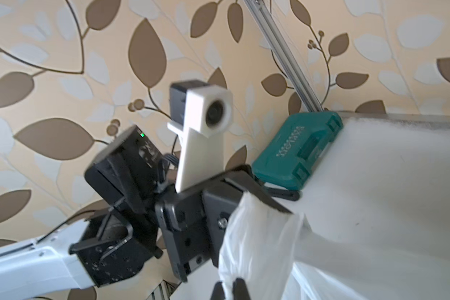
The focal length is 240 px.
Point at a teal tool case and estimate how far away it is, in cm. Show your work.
Pixel: (284, 165)
Edge pixels: (272, 183), (320, 111)
Size in the image = √((320 − 272)² + (183 − 111)²) = 87 px
True size ≈ 24.4 cm
Depth = focal length × true size ÷ size in the image = 240 × 24.4 ÷ 87 = 67.3 cm
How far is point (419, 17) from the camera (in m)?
0.426
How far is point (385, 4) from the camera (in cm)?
45.4
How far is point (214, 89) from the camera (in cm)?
19.0
